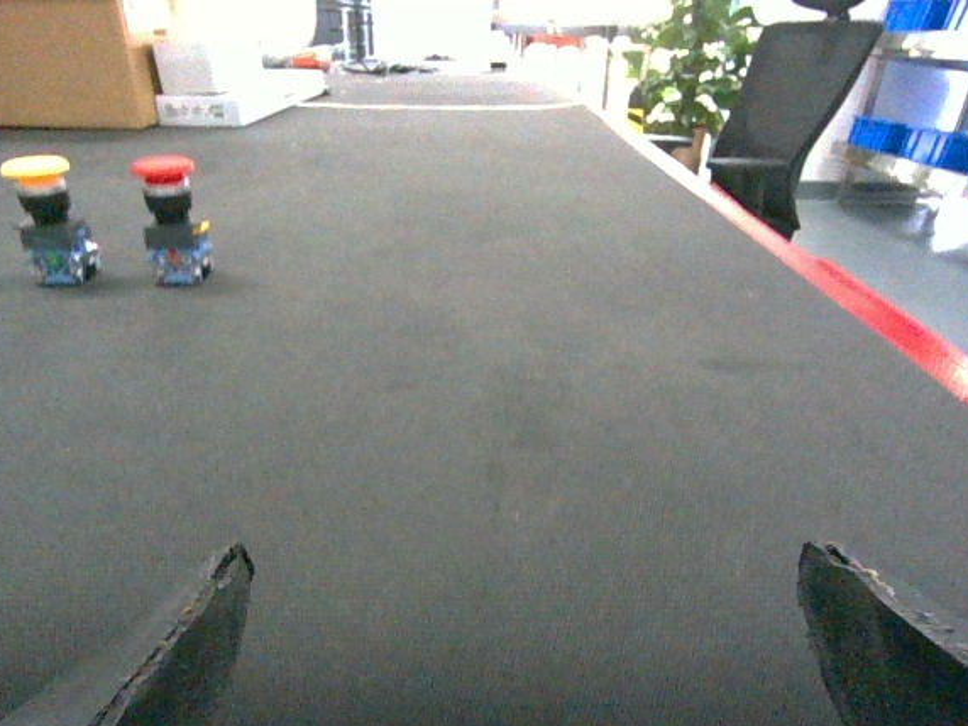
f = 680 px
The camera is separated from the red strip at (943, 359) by 384 mm.
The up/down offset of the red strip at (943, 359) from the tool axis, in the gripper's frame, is 93 mm down.
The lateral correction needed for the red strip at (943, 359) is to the right.
